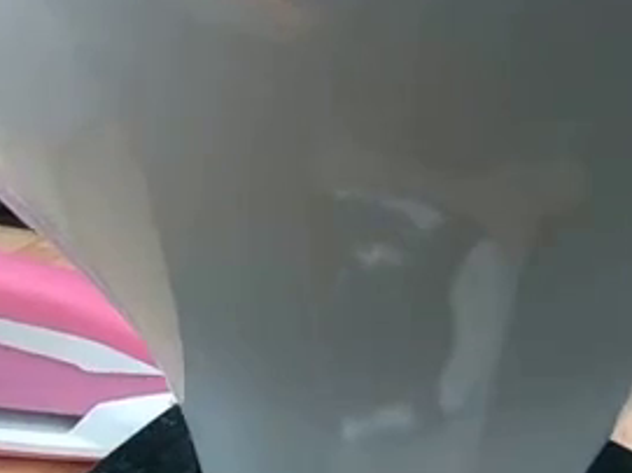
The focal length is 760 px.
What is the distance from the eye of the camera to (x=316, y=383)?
6.3 cm

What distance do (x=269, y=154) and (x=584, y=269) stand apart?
0.025 meters

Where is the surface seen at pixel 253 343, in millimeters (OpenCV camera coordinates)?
(-5, 9, 63)

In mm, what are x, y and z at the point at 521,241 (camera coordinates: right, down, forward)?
(15, 0, 57)

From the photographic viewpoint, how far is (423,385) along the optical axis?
63mm

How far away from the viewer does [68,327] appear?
0.240 metres

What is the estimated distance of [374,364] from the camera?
6.2 cm

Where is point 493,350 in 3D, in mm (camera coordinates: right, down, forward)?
(14, 9, 61)

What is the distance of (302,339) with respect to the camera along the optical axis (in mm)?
62

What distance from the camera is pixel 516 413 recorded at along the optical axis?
0.211 ft

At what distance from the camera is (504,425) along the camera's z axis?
65 millimetres

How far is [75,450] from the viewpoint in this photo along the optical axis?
9.83 inches

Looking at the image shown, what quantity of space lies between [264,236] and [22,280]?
20.6cm

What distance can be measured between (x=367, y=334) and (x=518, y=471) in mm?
20

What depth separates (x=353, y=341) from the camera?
0.061 m
